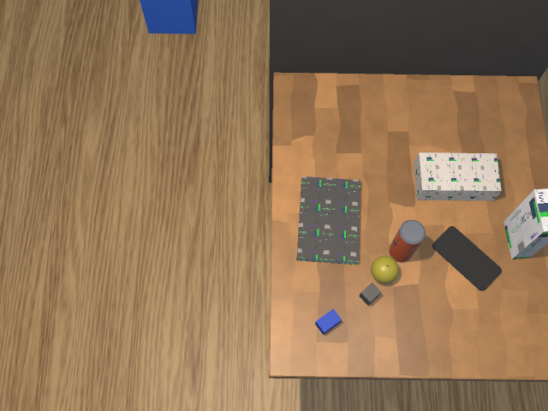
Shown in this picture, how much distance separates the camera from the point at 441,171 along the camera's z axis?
148.0cm

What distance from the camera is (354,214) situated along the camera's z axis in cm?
148.3

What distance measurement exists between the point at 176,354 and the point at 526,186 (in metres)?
1.150

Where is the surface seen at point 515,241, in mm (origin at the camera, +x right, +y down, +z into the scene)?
(526, 77, 1436)

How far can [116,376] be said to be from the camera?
6.662 ft

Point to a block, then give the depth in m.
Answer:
(370, 294), 1.403 m

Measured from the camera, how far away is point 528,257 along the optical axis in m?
1.460

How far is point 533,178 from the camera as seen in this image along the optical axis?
1.541 metres

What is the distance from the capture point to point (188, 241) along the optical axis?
86.37 inches

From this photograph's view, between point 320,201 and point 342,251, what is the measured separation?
126 millimetres

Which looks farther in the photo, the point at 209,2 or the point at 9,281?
the point at 209,2

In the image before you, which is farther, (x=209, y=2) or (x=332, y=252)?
(x=209, y=2)

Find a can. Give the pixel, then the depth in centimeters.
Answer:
[407,241], 134.1 centimeters

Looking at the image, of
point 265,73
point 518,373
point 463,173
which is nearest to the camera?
point 518,373

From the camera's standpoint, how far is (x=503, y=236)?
1.487 meters

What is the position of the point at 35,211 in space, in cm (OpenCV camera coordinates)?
(-80.5, 2.2, 222.9)

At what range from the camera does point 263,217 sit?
7.309ft

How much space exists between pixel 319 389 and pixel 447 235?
2.546 ft

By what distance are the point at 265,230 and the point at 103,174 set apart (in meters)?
0.597
